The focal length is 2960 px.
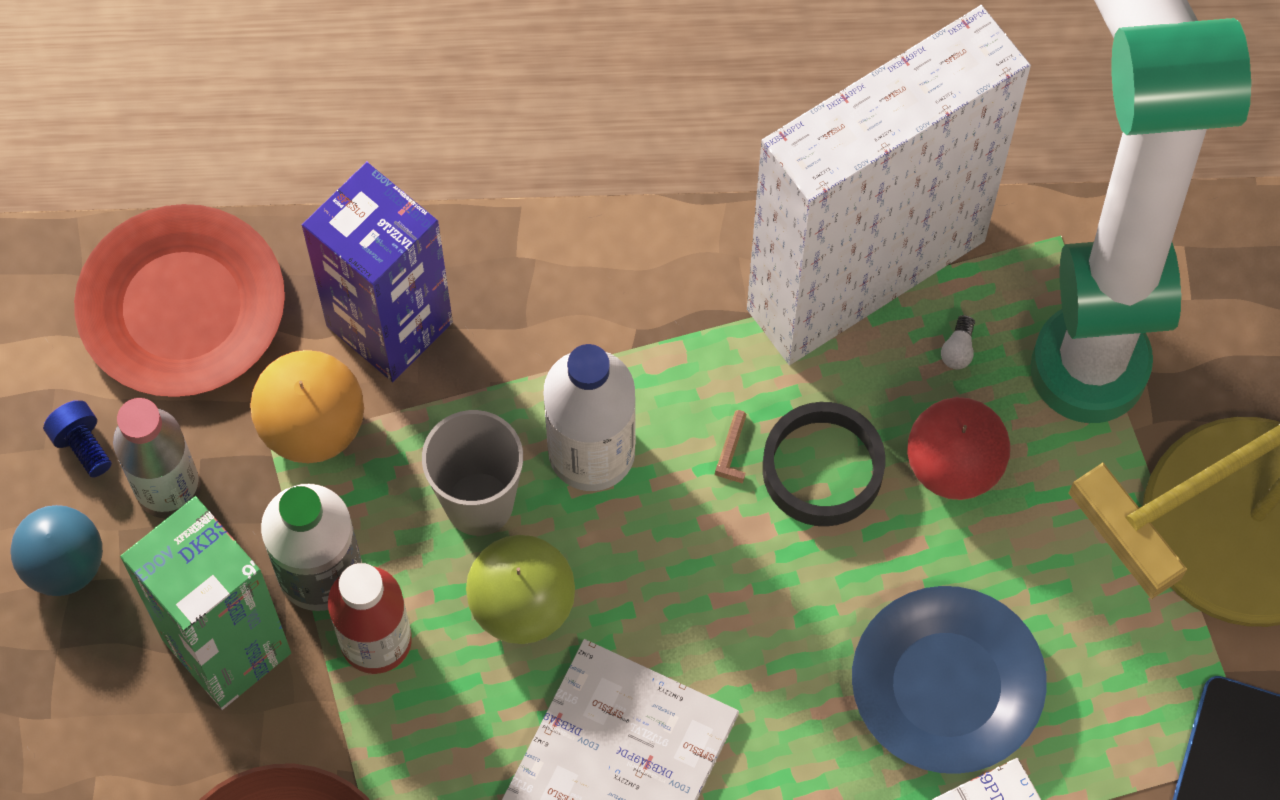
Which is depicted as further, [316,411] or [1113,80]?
[316,411]

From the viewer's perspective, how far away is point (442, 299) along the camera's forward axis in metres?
2.234

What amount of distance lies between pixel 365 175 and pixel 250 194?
941mm

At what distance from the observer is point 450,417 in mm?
2152

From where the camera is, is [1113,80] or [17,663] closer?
[1113,80]

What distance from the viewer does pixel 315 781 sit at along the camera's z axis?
2.112m

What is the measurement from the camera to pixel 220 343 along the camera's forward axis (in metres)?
2.277

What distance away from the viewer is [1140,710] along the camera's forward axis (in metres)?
2.174

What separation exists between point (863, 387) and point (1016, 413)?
118 mm

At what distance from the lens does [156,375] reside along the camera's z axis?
225.9cm

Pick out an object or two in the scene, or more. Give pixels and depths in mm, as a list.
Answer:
- cup [474,469]: 2230 mm

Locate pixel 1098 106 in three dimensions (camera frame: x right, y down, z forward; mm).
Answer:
(477, -305, 3085)

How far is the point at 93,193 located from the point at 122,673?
3.192 feet

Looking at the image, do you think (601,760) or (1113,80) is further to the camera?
(601,760)

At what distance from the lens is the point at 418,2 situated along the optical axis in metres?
3.129

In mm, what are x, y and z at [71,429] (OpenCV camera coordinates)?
(-427, 22, 2225)

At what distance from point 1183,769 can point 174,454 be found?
765 millimetres

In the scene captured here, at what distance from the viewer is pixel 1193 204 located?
7.633 ft
